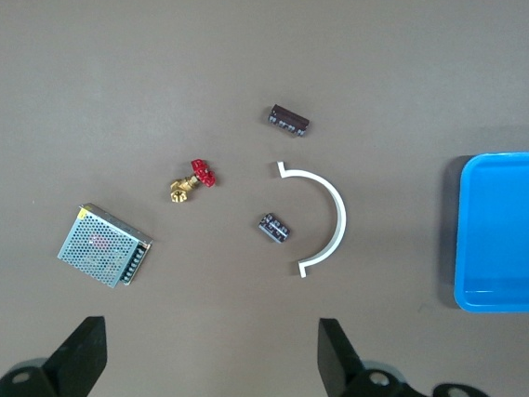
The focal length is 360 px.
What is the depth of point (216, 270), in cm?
63.5
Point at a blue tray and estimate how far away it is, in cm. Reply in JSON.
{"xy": [493, 237], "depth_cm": 60.6}
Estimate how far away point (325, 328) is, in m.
0.142
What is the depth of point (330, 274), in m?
0.629
